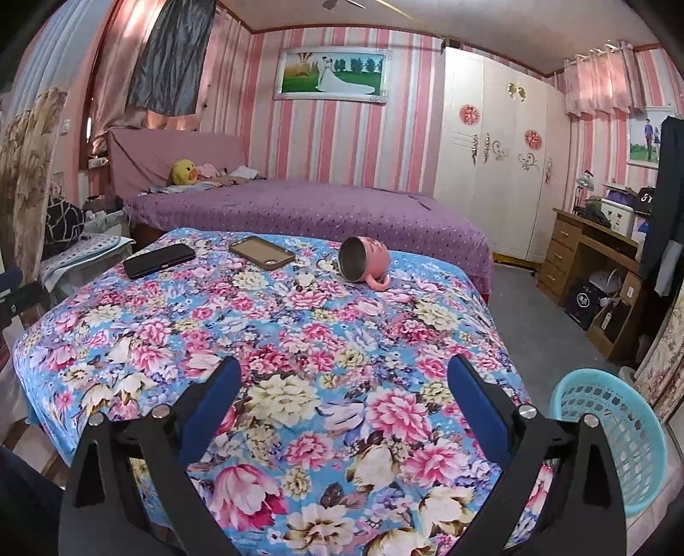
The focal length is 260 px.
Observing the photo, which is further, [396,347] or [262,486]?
[396,347]

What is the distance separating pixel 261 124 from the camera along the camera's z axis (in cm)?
266.4

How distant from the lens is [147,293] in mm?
334

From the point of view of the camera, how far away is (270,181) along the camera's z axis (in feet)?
7.781

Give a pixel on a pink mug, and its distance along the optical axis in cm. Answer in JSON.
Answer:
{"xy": [364, 261], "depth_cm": 44.1}

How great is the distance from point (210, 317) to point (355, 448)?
241 millimetres

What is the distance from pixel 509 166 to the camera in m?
2.004

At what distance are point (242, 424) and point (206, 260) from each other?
1.220 feet

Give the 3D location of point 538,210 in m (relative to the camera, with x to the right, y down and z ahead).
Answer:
(2.027, -0.729, 2.101)

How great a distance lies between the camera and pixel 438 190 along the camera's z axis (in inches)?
87.32

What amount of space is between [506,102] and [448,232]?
203.8 centimetres

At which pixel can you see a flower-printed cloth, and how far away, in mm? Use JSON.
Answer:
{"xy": [325, 325], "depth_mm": 322}

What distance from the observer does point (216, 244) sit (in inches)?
20.99

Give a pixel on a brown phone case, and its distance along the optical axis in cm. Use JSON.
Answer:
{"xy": [262, 252], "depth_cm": 50.9}

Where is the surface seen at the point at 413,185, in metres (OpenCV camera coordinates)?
(0.805, -1.084, 2.792)

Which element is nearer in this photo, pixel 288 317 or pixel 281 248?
pixel 288 317

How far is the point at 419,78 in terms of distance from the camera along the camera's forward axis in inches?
88.41

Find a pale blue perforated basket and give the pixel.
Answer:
[615,431]

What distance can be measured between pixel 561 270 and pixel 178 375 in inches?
92.85

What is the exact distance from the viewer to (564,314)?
4.719 feet

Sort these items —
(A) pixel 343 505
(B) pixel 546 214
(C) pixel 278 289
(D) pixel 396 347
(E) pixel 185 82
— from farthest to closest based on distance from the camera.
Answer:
(B) pixel 546 214
(E) pixel 185 82
(C) pixel 278 289
(D) pixel 396 347
(A) pixel 343 505
